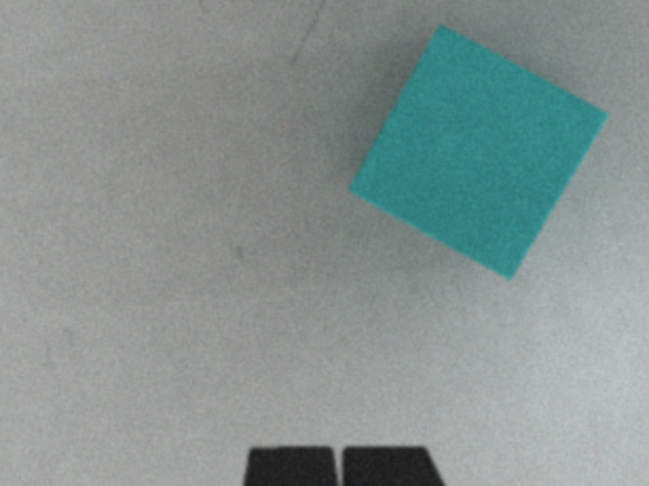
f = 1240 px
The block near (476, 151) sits 22.1 cm from the camera.
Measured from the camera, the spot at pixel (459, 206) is 22.2 cm away.
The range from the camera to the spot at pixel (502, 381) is 25.7 cm.
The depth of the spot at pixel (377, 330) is 25.9 cm.
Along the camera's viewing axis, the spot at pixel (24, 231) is 26.5 cm out.
